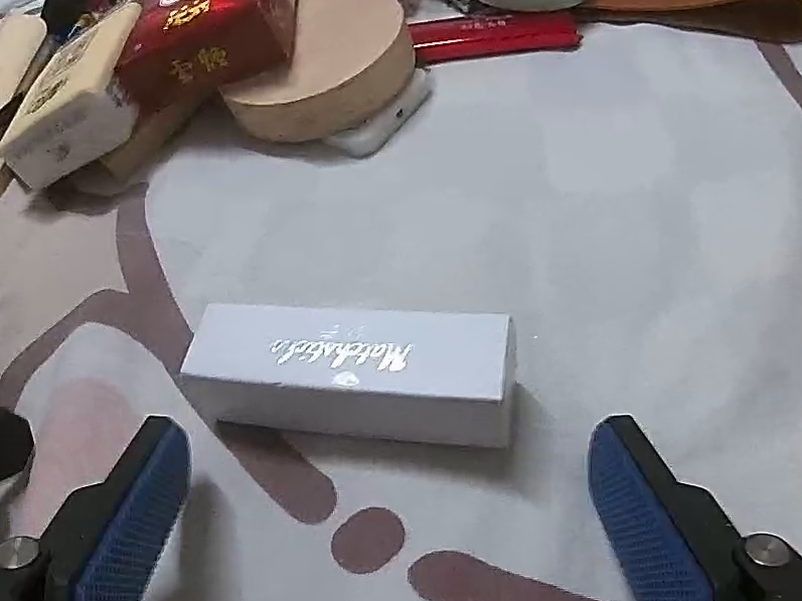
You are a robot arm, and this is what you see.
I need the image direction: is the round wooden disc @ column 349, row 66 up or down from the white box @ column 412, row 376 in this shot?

up

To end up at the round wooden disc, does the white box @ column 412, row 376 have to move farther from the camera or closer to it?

farther

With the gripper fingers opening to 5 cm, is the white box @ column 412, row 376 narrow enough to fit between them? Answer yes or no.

yes

